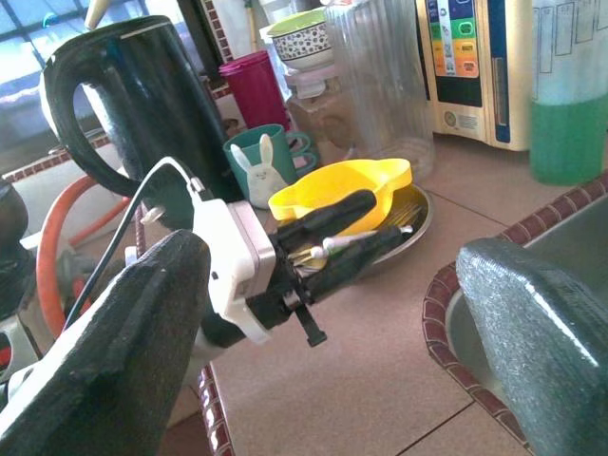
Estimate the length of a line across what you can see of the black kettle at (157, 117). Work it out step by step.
Physical size ≈ 18.9 cm
Opposite edges: (66, 147), (212, 100)
Size in the image = sqrt((212 - 66)^2 + (147 - 100)^2) = 153 px
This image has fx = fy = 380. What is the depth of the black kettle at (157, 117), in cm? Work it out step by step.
Depth = focal length * physical size / size in the image = 380 * 18.9 / 153 = 46.9 cm
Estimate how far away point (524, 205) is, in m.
0.364
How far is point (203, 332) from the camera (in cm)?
23.8
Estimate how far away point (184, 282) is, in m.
0.083
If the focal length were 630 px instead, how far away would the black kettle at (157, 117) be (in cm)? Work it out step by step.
Depth = focal length * physical size / size in the image = 630 * 18.9 / 153 = 77.8 cm
